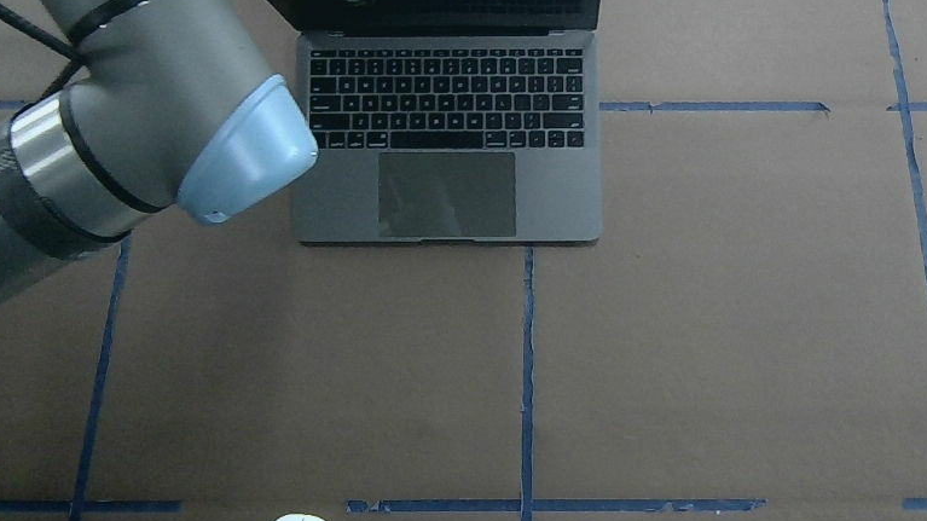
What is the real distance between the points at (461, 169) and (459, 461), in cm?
28.4
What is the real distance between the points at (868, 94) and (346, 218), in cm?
56.1
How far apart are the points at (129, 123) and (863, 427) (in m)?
0.669
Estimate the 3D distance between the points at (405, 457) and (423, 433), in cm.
2.6
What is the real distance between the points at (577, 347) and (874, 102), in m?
0.416
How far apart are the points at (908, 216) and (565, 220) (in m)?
0.349
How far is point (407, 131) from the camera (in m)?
0.852
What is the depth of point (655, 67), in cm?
91.7
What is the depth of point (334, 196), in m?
0.844
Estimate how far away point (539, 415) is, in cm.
78.6
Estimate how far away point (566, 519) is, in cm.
75.3
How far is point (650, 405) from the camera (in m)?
0.790
